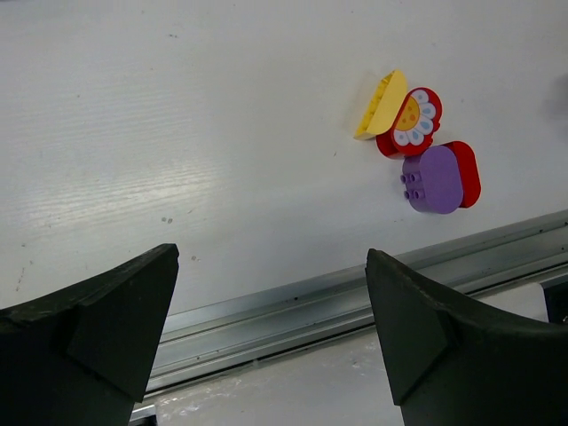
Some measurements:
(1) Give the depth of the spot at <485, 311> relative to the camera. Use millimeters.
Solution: 80
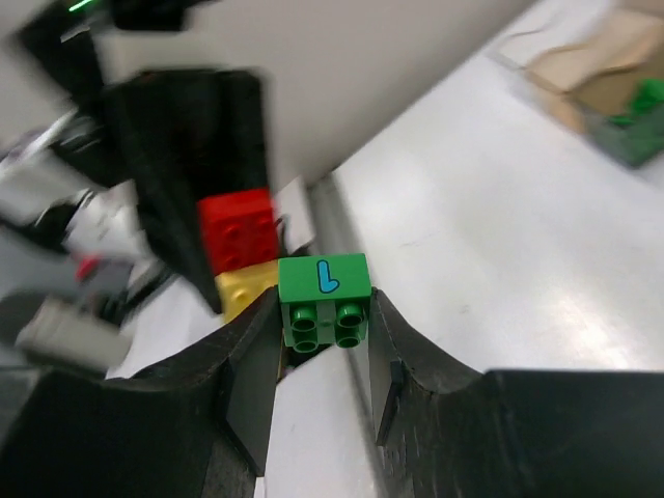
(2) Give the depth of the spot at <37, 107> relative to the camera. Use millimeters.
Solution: 625
